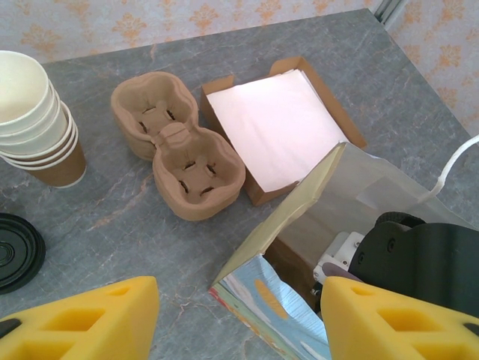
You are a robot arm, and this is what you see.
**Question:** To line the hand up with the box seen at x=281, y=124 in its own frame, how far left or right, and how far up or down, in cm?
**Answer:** right: 6.9 cm / down: 5.9 cm

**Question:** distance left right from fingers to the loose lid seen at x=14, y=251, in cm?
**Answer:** left: 26.9 cm

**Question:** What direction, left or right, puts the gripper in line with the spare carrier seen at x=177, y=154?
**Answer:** left

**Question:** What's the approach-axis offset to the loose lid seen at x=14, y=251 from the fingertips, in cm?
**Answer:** 20.4 cm

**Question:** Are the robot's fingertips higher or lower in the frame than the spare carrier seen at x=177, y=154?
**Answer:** lower

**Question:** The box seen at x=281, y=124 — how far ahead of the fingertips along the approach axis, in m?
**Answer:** 0.423 m

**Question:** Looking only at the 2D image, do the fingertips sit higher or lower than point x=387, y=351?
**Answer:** higher

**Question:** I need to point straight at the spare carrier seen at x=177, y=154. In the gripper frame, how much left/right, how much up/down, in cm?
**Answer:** left: 8.4 cm / down: 6.7 cm

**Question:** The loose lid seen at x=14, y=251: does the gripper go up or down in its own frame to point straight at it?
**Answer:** down

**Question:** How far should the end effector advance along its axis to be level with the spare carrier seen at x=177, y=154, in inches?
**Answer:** 11.7 in

